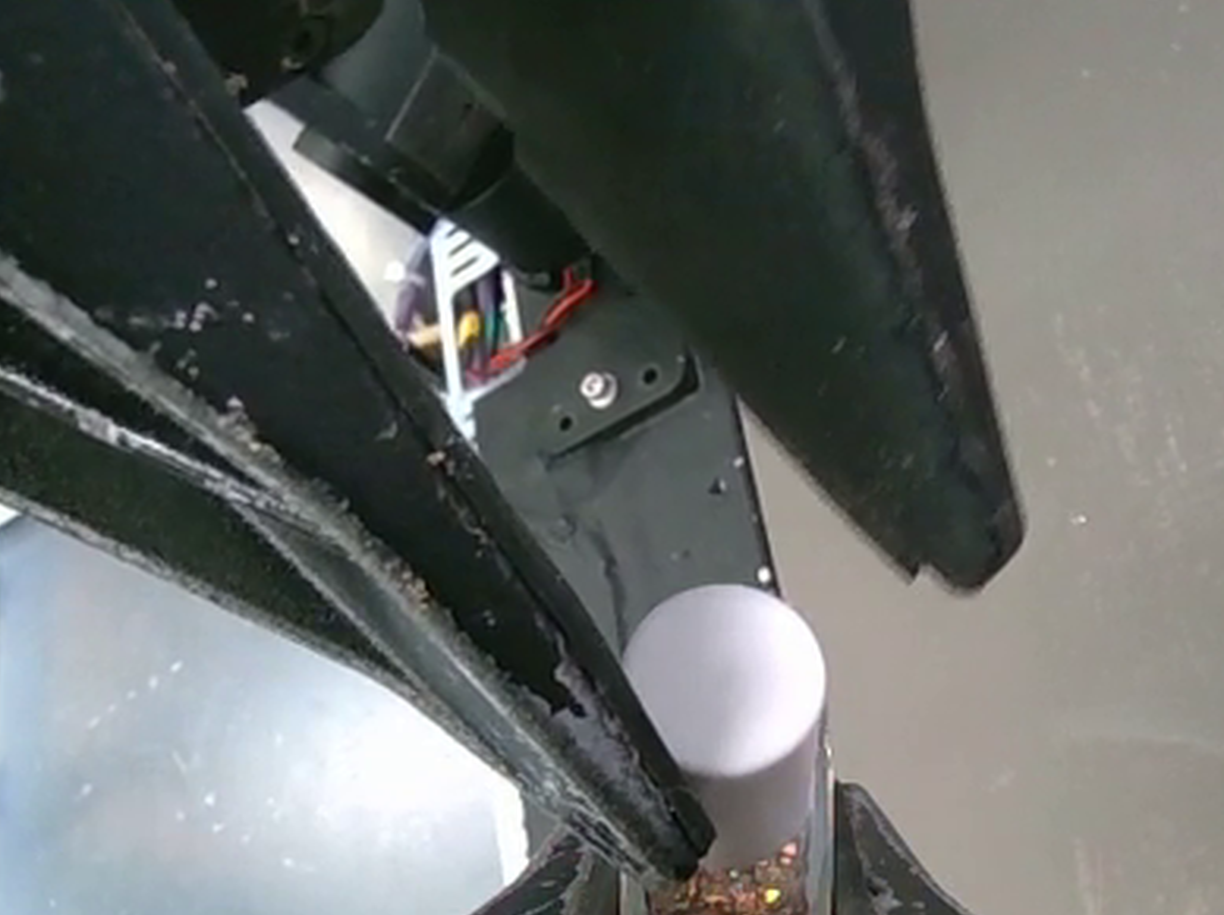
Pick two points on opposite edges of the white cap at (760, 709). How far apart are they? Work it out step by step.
True size: about 1.3 cm
Opposite edges: (669, 748), (825, 682)
Size in the image = sqrt((825 - 669)^2 + (748 - 682)^2) = 169 px
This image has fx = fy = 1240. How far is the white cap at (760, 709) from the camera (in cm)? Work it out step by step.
Distance = focal length * true size / size in the image = 1240 * 1.3 / 169 = 9.5 cm
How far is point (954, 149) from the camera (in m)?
0.41
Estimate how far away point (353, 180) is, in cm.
39.8
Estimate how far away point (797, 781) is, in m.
0.10
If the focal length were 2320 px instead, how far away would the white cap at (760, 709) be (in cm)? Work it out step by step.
Distance = focal length * true size / size in the image = 2320 * 1.3 / 169 = 17.8 cm
